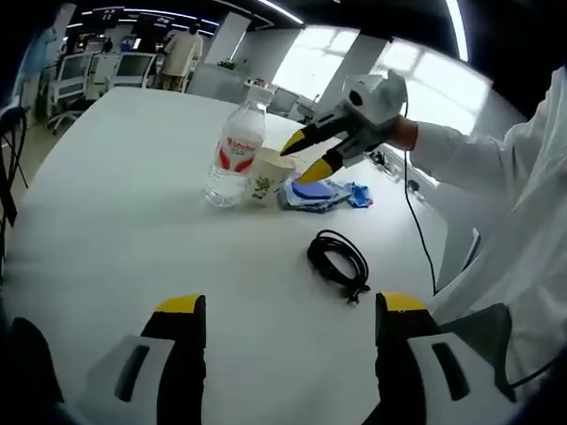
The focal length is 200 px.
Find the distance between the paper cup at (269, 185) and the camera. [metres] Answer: 0.306 m
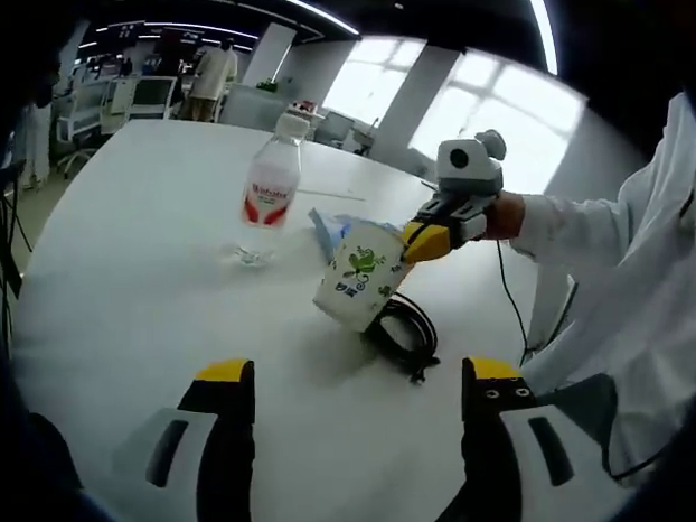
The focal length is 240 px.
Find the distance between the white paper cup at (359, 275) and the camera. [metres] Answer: 0.193 m
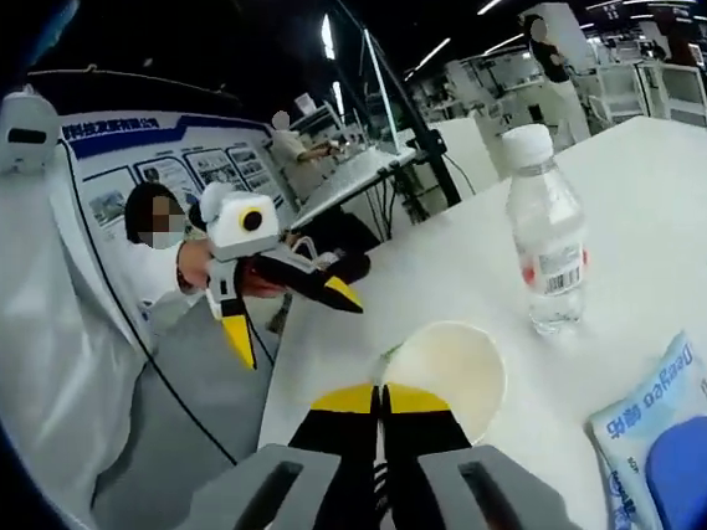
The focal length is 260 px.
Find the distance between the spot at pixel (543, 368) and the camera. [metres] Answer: 0.164 m
